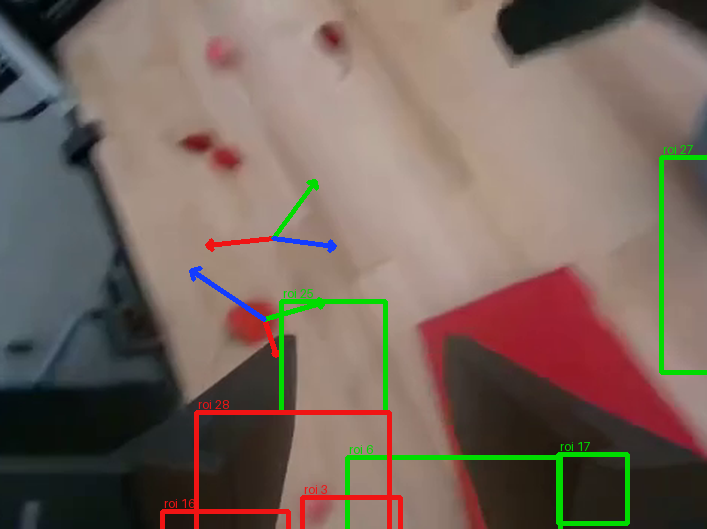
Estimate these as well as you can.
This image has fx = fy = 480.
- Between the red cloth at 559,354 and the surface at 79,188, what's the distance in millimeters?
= 1720
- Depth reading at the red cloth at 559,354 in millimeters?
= 348
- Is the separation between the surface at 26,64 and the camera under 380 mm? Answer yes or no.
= No.
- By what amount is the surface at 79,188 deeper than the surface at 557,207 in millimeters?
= 1248
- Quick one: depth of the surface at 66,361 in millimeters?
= 1469
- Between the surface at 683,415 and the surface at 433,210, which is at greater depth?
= surface at 433,210
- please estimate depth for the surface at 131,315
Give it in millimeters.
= 456
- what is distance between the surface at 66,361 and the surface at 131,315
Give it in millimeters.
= 1253
